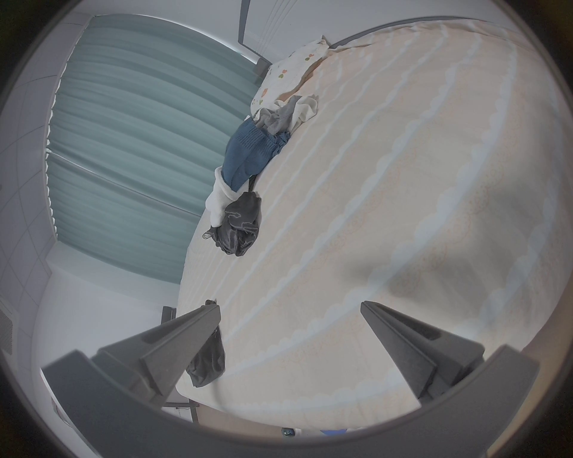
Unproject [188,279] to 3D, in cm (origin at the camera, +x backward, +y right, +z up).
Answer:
(-97.2, -70.3, -35.9)

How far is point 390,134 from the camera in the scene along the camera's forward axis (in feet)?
0.471

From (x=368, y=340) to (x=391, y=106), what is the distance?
27.4 cm

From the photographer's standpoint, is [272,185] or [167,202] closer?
[272,185]

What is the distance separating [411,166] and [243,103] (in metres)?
1.622

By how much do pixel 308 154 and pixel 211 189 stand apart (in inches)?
64.16

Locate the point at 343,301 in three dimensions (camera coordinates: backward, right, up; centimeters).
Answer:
(-13.7, 5.6, -7.0)

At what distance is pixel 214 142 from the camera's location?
4.319ft

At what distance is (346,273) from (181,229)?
7.155 ft

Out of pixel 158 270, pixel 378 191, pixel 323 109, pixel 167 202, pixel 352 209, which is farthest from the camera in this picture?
pixel 158 270

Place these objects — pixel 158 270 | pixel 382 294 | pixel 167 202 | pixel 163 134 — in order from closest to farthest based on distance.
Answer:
pixel 382 294 < pixel 163 134 < pixel 167 202 < pixel 158 270

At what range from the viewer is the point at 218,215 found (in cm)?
41.6

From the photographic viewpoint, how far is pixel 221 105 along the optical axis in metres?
1.119

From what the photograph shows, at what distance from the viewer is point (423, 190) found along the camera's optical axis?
0.344ft

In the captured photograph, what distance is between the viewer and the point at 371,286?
12.1 cm

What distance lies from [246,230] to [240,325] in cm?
19.4

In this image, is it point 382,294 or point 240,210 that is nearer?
point 382,294

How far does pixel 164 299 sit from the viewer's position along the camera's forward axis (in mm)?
2047

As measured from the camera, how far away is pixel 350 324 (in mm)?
123

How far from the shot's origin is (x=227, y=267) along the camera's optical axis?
407 mm

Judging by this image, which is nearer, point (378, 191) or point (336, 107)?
point (378, 191)

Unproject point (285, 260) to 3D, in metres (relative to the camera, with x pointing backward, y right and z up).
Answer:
(-0.228, -0.001, -0.046)

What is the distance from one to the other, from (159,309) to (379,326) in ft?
10.154
